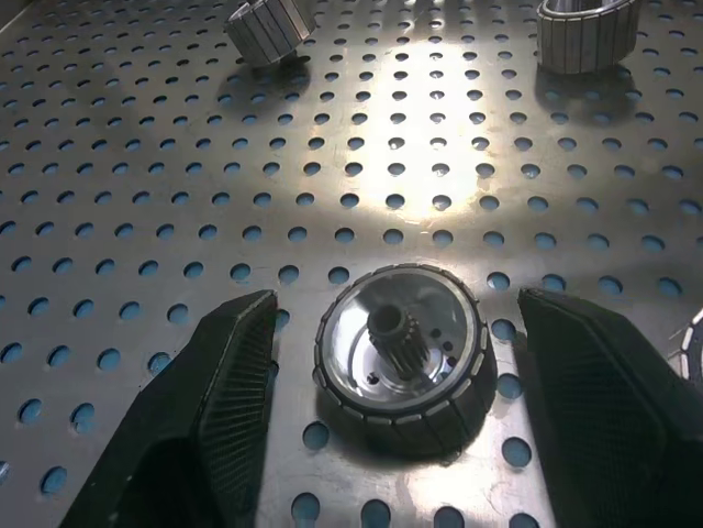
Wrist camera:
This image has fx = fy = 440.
1. Please report the distance between the lens and the roller at pixel column 400, row 353. (in centimeters) Roughly is fine. Don't use digits.
eight centimetres
2. Please report the distance between the lens and the spot at pixel column 578, row 202. (in centimeters) Roughly is fine. Don't use digits.
thirteen centimetres
3. Please report the distance between the lens and the spot at pixel column 449, row 160. (in centimeters) Roughly is fine. Don't use digits.
fifteen centimetres
4. Please report the distance between the lens and the spot at pixel column 683, row 33. (in centimeters) Roughly is fine. Don't use digits.
eighteen centimetres
5. Please report the distance between the lens and the spot at pixel column 96, row 265. (in centimeters) Roughly is fine. Don't use digits.
fourteen centimetres
6. Please report the distance between the lens and the spot at pixel column 148, row 73. (in centimeters) Roughly is fine. Don't use digits.
twenty-one centimetres
